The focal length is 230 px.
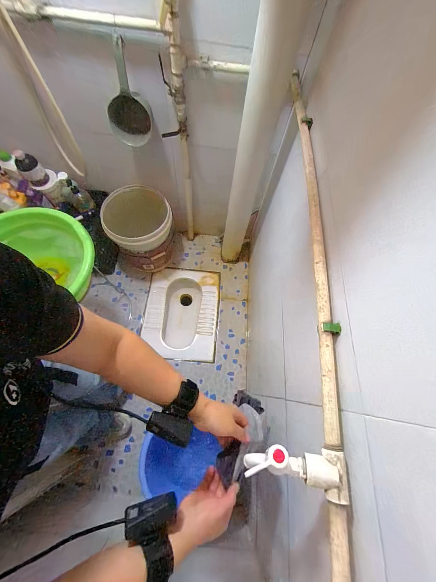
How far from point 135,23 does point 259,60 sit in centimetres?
33.6

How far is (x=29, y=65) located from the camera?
694 mm

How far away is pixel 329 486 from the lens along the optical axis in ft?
0.955

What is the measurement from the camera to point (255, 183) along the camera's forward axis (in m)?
1.182

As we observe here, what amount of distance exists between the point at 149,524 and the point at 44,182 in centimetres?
129.4

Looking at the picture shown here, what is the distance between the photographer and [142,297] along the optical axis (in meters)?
1.326

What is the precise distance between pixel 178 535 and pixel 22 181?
136.0cm

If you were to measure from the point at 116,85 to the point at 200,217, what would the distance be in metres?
0.733

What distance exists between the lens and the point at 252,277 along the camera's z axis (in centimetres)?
139.0

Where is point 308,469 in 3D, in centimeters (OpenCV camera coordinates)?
(12.1, 23.9, 30.5)

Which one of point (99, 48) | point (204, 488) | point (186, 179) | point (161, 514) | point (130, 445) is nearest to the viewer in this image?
point (161, 514)

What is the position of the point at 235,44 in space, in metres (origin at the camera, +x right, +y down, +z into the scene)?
(0.049, -0.673, 0.621)

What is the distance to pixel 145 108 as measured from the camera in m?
0.764

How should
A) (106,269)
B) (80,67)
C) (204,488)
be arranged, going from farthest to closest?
1. (106,269)
2. (80,67)
3. (204,488)

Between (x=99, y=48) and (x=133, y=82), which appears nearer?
(x=99, y=48)

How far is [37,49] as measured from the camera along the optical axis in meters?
0.714

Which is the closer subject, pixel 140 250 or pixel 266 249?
pixel 140 250

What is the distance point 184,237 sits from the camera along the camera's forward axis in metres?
1.470

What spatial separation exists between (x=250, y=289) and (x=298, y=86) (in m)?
0.918

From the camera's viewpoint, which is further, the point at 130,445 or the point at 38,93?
the point at 130,445

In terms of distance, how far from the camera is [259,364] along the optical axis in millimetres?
1218

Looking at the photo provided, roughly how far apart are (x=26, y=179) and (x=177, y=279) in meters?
0.830

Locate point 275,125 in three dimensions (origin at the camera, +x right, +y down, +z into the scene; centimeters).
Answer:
(22.1, -63.6, 87.5)
